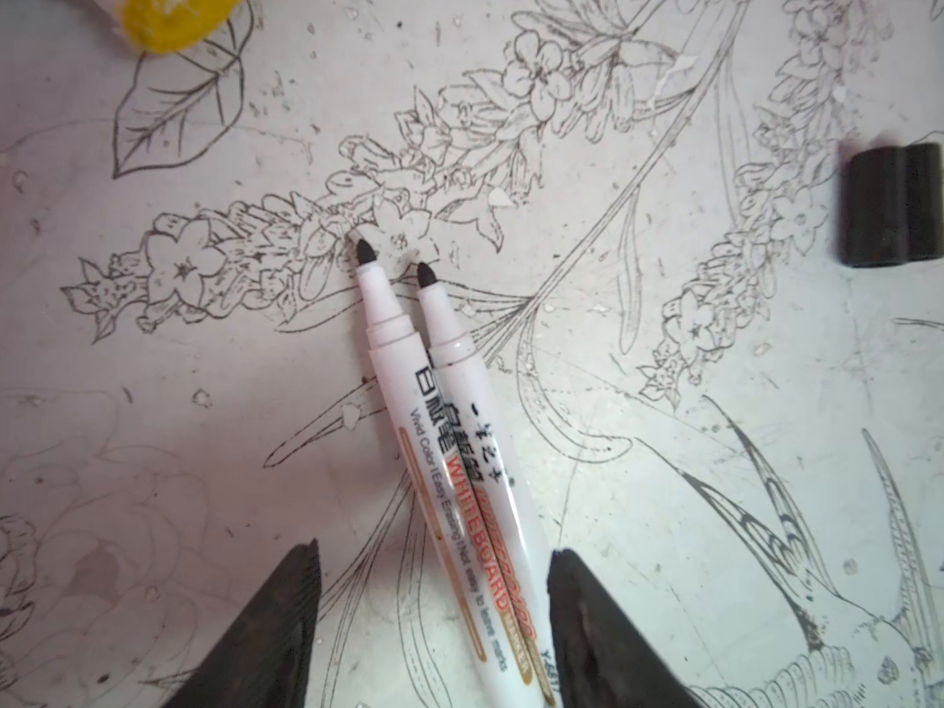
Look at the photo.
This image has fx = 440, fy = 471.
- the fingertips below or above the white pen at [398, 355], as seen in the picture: below
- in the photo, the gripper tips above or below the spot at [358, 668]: above
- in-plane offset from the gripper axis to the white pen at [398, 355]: left: 0.007 meters / up: 0.032 meters
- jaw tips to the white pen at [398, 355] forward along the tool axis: 0.032 meters
